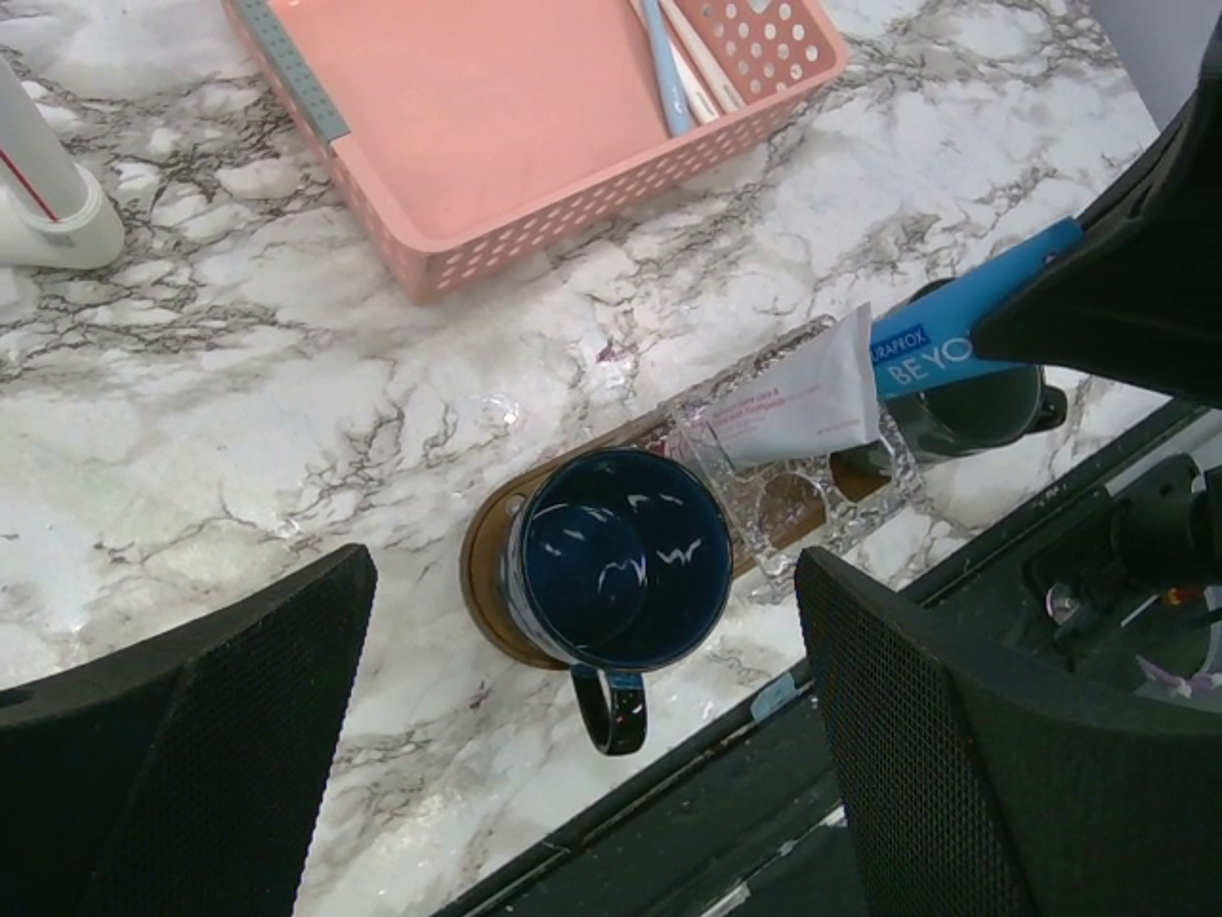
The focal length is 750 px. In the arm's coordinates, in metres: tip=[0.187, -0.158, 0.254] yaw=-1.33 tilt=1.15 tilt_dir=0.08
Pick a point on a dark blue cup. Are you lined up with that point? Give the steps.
Dark blue cup: at (617, 562)
Where the gripper would land if lowered vertically: (443, 619)
Gap right in the picture: about 0.079 m
Gap up in the picture: about 0.027 m
Picture right, in the arm's axes = (cos(yaw), sin(yaw)) = (cos(-1.33), sin(-1.33)) = (0.238, -0.971)
Picture up, in the arm's axes = (-sin(yaw), cos(yaw)) = (0.971, 0.238)
Move = gap right * picture right + gap up * picture up = 0.079 * (0.238, -0.971) + 0.027 * (0.971, 0.238) = (0.045, -0.070) m
Goal = tip + move = (0.187, -0.158) + (0.045, -0.070) = (0.232, -0.228) m
Length of the move = sqrt(0.045^2 + (-0.070)^2) = 0.083 m
Lined up (within 0.02 m)? 0.083 >= 0.02, so no
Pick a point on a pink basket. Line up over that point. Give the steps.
Pink basket: at (482, 128)
Where the gripper would land if lowered vertically: (443, 619)
Gap right in the picture: about 0.006 m
Gap up in the picture: about 0.279 m
Picture right, in the arm's axes = (cos(yaw), sin(yaw)) = (cos(-1.33), sin(-1.33)) = (0.238, -0.971)
Picture up, in the arm's axes = (-sin(yaw), cos(yaw)) = (0.971, 0.238)
Move = gap right * picture right + gap up * picture up = 0.006 * (0.238, -0.971) + 0.279 * (0.971, 0.238) = (0.272, 0.061) m
Goal = tip + move = (0.187, -0.158) + (0.272, 0.061) = (0.459, -0.097) m
Length of the move = sqrt(0.272^2 + 0.061^2) = 0.279 m
Already lined up (within 0.02 m)? 0.279 >= 0.02, so no
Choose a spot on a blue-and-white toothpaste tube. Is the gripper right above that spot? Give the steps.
Blue-and-white toothpaste tube: at (923, 352)
Where the gripper would land if lowered vertically: (443, 619)
Gap right in the picture: about 0.140 m
Gap up in the picture: about 0.085 m
Picture right, in the arm's axes = (cos(yaw), sin(yaw)) = (cos(-1.33), sin(-1.33)) = (0.238, -0.971)
Picture up, in the arm's axes = (-sin(yaw), cos(yaw)) = (0.971, 0.238)
Move = gap right * picture right + gap up * picture up = 0.140 * (0.238, -0.971) + 0.085 * (0.971, 0.238) = (0.116, -0.116) m
Goal = tip + move = (0.187, -0.158) + (0.116, -0.116) = (0.303, -0.274) m
Length of the move = sqrt(0.116^2 + (-0.116)^2) = 0.164 m
Lined up (within 0.02 m)? 0.164 >= 0.02, so no
